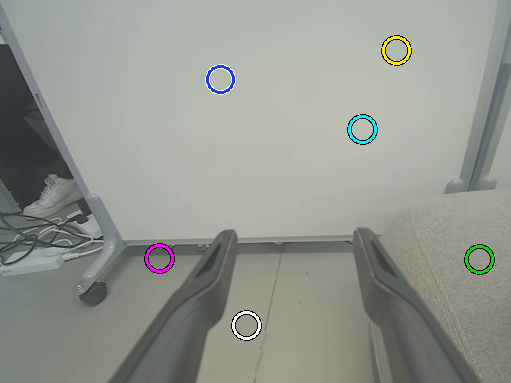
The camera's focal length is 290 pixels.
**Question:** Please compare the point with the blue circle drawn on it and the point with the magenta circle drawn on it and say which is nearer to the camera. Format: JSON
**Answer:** {"answer": "point with the blue circle drawn on it"}

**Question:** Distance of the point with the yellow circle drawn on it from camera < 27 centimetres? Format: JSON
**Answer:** {"answer": false}

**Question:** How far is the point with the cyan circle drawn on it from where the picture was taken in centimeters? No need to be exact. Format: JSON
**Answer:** {"answer_cm": 65}

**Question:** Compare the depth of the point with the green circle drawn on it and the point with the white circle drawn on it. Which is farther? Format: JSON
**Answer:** {"answer": "point with the white circle drawn on it"}

